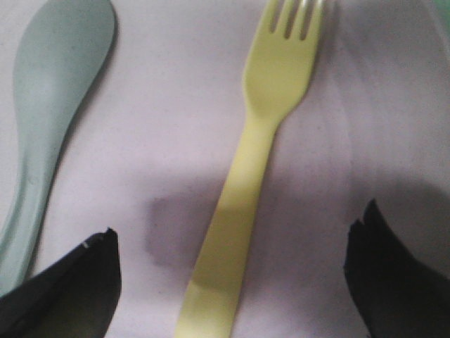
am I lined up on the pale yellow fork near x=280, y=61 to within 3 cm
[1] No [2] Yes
1
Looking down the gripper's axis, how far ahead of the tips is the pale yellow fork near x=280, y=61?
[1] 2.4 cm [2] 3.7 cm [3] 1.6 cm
2
